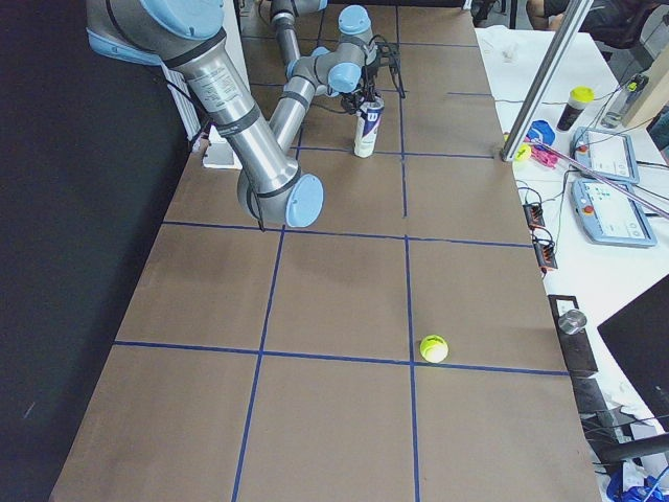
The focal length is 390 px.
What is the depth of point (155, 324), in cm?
106.7
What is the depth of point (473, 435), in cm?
91.0
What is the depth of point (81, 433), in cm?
90.9
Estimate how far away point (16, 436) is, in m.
0.84
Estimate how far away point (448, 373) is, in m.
0.99
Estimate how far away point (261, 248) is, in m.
1.22
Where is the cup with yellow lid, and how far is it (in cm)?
(579, 96), 155.9 cm
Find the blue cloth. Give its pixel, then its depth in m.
(540, 130), 1.692 m
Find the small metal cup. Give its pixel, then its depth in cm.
(571, 321), 108.5 cm
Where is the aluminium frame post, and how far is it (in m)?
(573, 18), 1.015 m
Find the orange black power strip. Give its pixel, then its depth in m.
(546, 255), 1.280 m
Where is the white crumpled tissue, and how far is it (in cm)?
(509, 50), 203.7 cm
